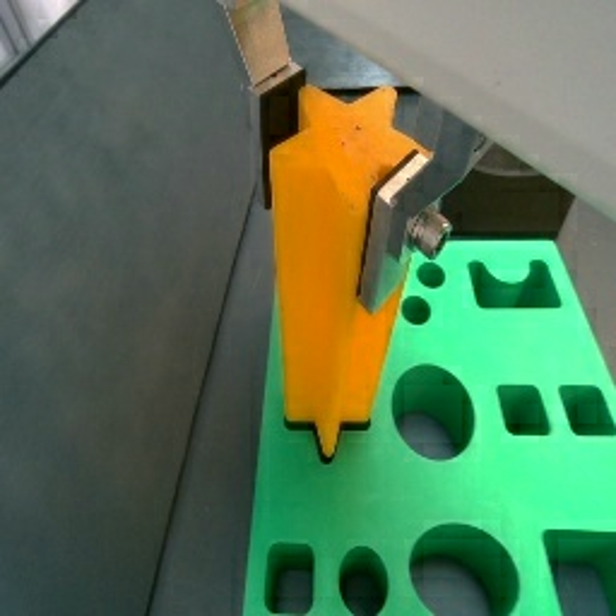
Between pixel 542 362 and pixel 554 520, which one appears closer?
pixel 554 520

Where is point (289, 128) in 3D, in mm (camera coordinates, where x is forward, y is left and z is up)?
(135, 4, 49)

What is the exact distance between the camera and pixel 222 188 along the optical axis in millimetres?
408

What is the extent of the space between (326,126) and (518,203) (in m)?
0.310

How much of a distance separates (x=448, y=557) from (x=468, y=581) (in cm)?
1.5

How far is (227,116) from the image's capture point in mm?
450

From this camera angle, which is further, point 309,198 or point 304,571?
point 304,571

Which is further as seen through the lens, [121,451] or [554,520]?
[121,451]

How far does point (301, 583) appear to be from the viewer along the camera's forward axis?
23.4 cm

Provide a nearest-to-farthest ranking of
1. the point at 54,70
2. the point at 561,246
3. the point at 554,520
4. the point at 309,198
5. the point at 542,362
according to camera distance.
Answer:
the point at 309,198, the point at 554,520, the point at 542,362, the point at 54,70, the point at 561,246

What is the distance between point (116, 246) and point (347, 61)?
0.397 metres

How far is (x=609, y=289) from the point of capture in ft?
1.116

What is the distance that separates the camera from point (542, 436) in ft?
0.754

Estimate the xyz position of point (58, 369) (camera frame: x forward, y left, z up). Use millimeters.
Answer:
(245, 159, -29)

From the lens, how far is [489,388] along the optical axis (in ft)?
0.817

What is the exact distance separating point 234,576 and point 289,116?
0.224 m

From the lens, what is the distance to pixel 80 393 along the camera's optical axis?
0.250 m

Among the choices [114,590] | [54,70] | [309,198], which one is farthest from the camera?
[54,70]

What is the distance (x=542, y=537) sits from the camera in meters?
0.204

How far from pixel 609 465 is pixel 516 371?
2.43 inches

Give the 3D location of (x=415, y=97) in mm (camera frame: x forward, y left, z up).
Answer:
(535, -163, 229)

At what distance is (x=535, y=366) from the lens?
0.833ft

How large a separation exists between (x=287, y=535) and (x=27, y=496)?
5.92 inches
